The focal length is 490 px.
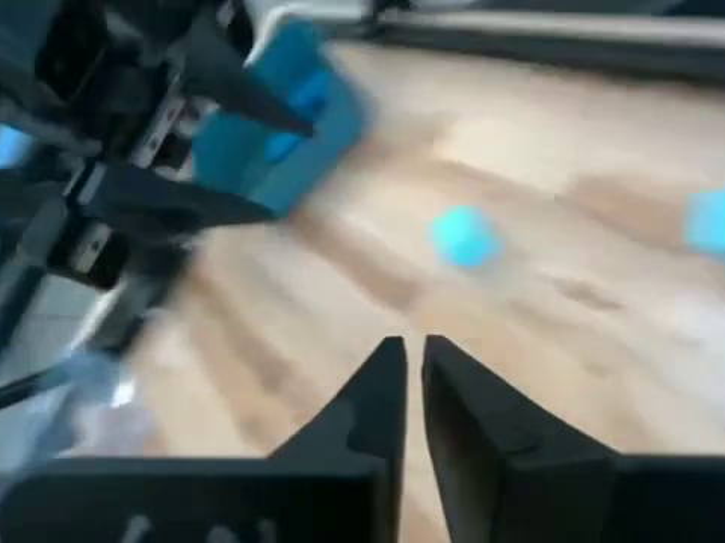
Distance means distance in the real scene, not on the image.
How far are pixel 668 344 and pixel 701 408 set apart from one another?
3.6 cm

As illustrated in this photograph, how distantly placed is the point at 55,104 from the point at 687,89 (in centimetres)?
36.0

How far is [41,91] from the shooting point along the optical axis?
22.3cm

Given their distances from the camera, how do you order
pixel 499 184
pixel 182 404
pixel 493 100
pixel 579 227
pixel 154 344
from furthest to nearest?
1. pixel 154 344
2. pixel 182 404
3. pixel 493 100
4. pixel 499 184
5. pixel 579 227

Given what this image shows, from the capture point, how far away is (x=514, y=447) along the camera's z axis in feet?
0.196

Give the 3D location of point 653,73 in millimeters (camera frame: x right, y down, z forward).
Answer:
(190, -130, 318)

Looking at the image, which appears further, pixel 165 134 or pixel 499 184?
pixel 499 184

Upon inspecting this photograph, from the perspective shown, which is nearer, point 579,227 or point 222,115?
point 579,227

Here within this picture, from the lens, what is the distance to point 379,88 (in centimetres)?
50.8

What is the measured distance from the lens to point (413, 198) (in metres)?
0.423

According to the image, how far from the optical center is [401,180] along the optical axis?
441mm

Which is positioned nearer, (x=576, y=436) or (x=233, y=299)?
(x=576, y=436)

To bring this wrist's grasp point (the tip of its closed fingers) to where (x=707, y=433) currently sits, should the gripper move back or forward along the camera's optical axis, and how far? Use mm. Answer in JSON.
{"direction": "forward", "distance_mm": 129}

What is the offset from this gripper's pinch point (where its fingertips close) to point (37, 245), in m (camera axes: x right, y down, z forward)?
(-0.156, -0.032, 0.109)

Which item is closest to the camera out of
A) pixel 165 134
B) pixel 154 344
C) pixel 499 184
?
pixel 165 134

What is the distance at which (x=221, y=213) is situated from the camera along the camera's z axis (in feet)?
0.803

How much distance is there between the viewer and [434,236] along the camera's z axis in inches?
15.50

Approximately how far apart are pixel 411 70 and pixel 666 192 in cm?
28.1

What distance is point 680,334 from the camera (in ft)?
0.858

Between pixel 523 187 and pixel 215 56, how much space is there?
0.740 feet

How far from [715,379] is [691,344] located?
20mm

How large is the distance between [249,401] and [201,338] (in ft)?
0.418

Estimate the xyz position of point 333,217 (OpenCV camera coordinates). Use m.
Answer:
(-0.029, -0.052, 0.482)

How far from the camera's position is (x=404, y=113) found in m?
0.469

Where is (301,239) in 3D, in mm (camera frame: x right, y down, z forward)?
(-62, -33, 502)

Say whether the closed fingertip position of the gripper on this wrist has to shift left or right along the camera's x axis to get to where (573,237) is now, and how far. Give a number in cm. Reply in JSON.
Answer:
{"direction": "right", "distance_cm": 12.7}

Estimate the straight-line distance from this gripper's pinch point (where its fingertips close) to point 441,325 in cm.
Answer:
25.6
